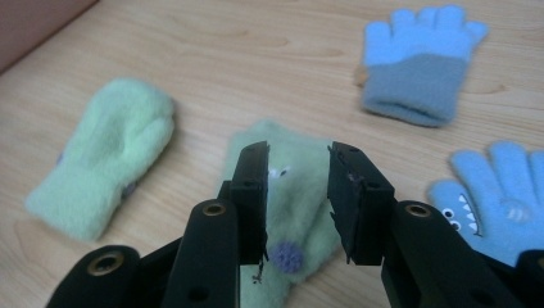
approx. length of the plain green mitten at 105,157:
10.6 centimeters
